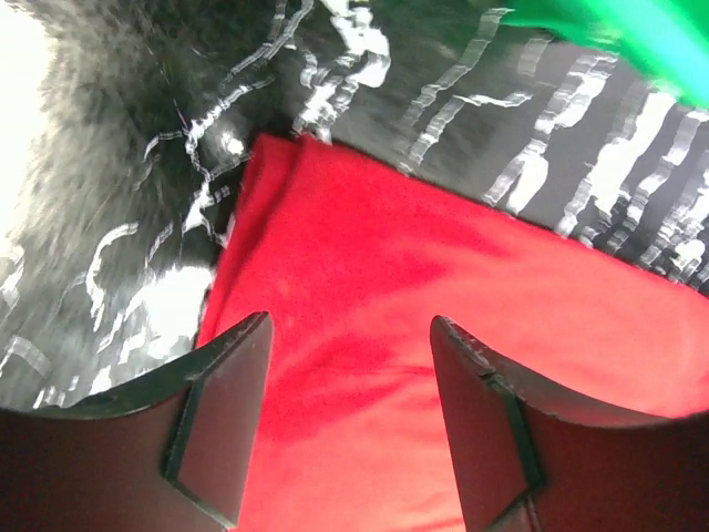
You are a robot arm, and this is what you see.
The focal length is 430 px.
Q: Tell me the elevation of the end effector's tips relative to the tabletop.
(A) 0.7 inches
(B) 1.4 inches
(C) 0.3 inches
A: B
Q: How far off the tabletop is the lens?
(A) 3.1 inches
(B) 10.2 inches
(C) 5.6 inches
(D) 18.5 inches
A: C
